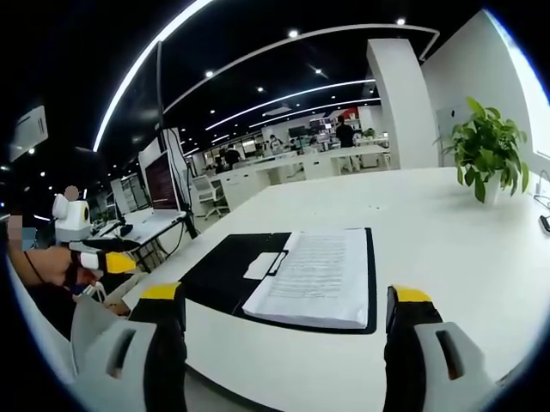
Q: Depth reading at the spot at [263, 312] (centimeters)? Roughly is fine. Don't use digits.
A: twenty-eight centimetres
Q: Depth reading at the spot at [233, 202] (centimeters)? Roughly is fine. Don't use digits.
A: three hundred four centimetres
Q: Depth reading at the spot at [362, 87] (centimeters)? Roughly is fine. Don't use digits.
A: four hundred sixty-four centimetres
